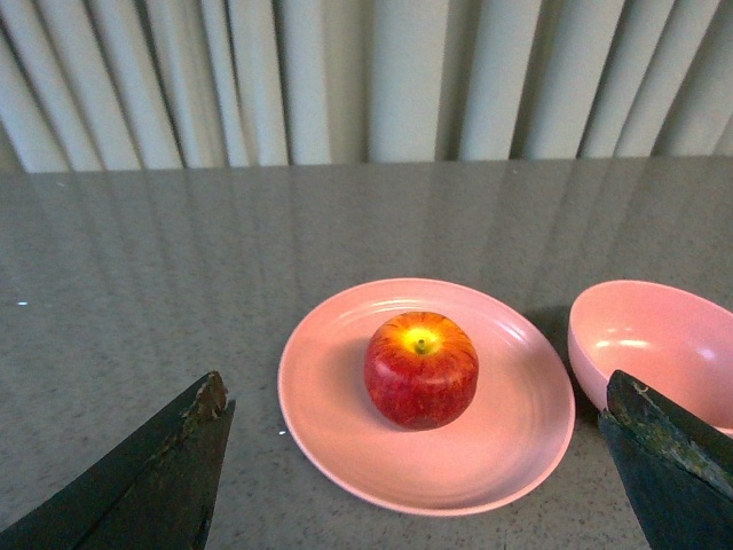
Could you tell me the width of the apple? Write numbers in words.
seven centimetres
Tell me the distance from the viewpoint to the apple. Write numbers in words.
twenty-six centimetres
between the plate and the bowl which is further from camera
the bowl
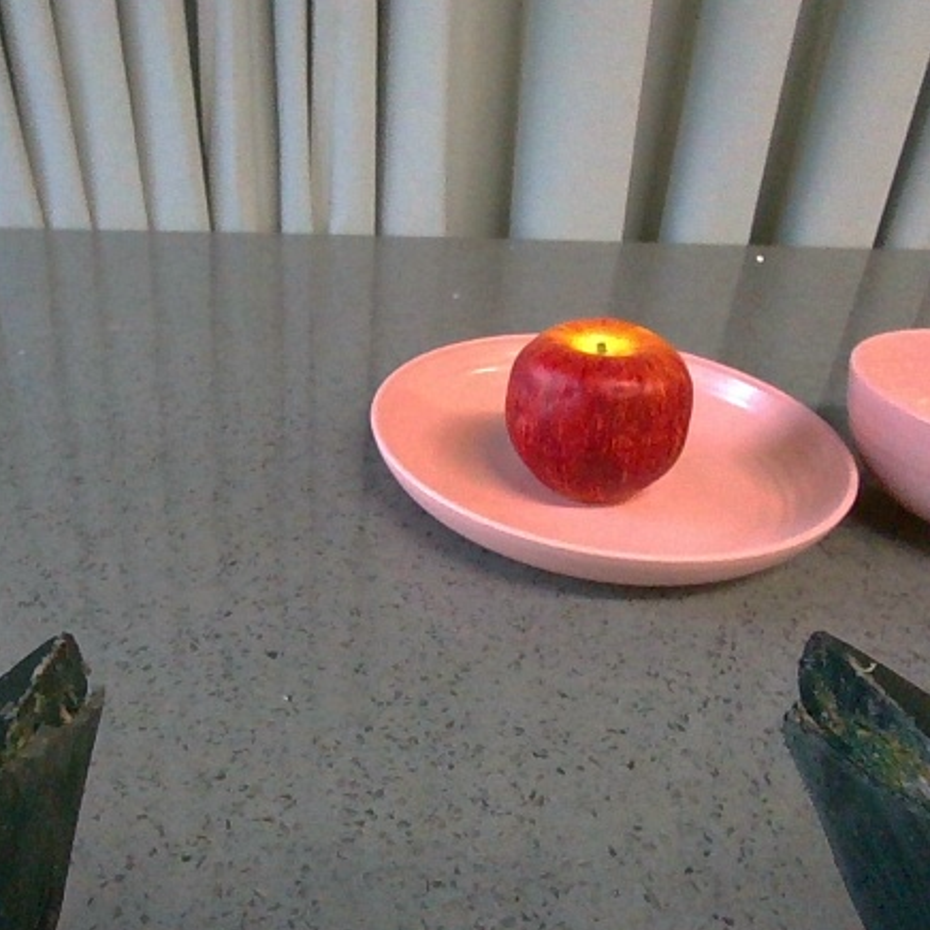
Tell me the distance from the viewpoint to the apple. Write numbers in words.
thirty-one centimetres
